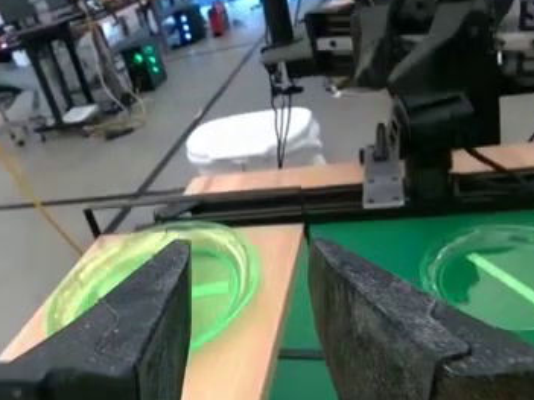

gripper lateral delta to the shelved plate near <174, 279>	left by 1.6 cm
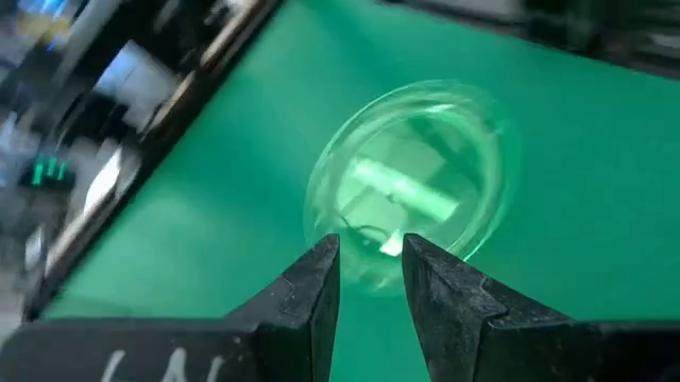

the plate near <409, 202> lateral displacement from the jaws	right by 3.7 cm
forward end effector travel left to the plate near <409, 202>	13.5 cm
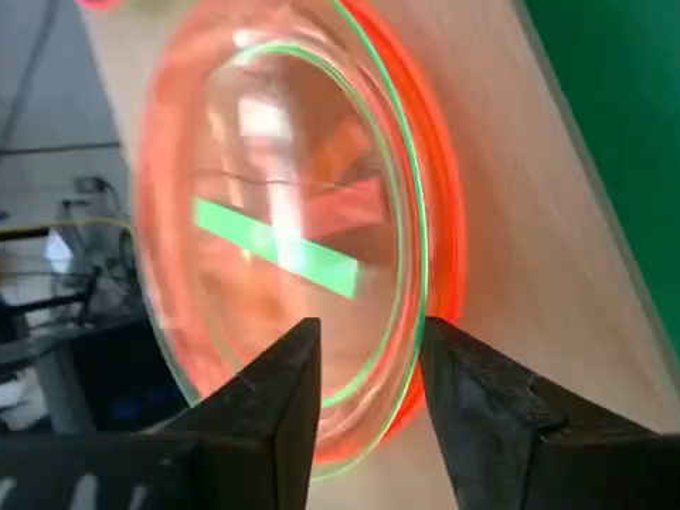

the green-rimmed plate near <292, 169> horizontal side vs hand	left
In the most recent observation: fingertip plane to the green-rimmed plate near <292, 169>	6.2 cm
